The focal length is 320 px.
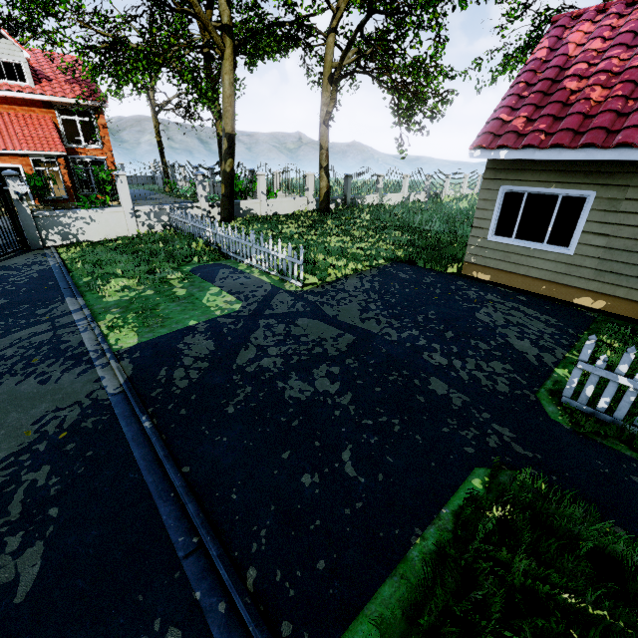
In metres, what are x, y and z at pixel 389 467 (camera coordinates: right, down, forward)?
(0.78, 1.65, 3.55)

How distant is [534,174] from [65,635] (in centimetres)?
1053

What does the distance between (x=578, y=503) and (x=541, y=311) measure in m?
5.15

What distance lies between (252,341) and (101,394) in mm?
2428

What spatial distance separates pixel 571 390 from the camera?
14.3 ft

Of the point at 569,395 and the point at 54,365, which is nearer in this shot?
the point at 569,395

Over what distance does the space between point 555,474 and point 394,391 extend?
6.59 feet

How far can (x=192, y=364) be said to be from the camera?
5.31m

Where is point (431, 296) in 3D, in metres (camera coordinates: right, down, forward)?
(2.75, -0.55, 7.83)

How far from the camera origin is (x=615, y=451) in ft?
12.4

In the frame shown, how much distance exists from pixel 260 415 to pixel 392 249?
28.0 feet

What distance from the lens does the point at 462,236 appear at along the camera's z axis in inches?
538

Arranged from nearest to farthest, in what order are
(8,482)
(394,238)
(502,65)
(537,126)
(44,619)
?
(44,619), (8,482), (537,126), (394,238), (502,65)

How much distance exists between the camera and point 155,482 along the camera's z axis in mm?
3434

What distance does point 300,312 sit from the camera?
23.2 ft

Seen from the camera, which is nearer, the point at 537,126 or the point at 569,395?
the point at 569,395

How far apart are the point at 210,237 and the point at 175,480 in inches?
391

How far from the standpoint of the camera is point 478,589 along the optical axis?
99.0 inches

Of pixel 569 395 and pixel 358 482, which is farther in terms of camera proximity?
pixel 569 395

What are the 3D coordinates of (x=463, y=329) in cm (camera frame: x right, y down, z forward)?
(288, 21, 637)

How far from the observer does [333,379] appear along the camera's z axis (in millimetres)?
4934

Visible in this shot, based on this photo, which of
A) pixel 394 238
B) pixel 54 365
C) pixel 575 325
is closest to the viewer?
pixel 54 365

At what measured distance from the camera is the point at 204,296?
7.82 meters
